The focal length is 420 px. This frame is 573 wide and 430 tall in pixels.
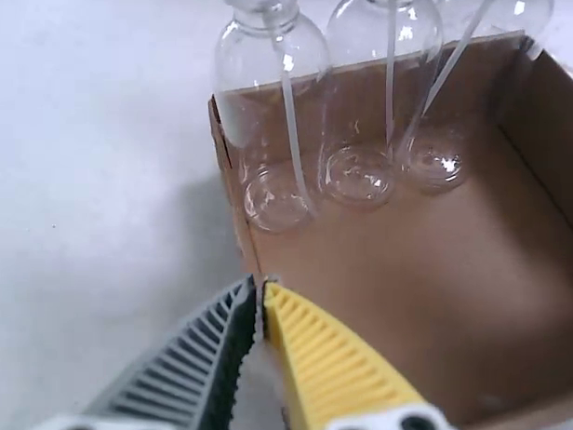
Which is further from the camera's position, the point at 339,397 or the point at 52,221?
the point at 52,221

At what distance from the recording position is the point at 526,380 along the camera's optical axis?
6.35 inches

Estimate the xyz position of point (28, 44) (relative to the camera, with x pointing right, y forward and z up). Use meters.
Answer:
(-0.143, 0.229, 0.095)

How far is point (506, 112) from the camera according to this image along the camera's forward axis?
0.201 meters

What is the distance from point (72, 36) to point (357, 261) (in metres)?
0.199

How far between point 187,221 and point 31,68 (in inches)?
5.06

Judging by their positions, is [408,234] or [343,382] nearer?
[343,382]

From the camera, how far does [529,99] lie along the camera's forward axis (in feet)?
0.607

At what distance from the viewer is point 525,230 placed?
18.9 cm

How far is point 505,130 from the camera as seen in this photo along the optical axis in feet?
0.678

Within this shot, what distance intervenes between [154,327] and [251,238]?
0.053 meters

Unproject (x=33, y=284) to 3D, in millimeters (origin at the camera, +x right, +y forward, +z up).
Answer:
(-104, 171, -28)

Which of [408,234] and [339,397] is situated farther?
[408,234]

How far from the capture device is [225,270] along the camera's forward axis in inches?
6.97

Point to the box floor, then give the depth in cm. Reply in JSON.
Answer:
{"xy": [423, 305], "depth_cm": 17.2}

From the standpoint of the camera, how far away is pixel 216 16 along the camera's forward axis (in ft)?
0.795

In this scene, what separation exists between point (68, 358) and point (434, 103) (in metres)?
0.190

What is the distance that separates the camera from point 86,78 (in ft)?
0.722
